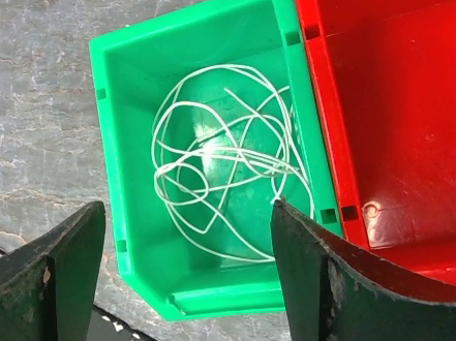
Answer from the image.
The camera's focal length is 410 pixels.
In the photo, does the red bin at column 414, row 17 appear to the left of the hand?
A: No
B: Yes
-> A
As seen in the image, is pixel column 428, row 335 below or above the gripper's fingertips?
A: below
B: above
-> A
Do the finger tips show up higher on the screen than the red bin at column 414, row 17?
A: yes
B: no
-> B
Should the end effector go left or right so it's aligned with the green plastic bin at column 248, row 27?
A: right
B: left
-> A
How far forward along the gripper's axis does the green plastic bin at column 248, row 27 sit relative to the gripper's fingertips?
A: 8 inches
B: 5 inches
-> B
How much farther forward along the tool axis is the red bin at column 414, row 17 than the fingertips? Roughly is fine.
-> 6 inches
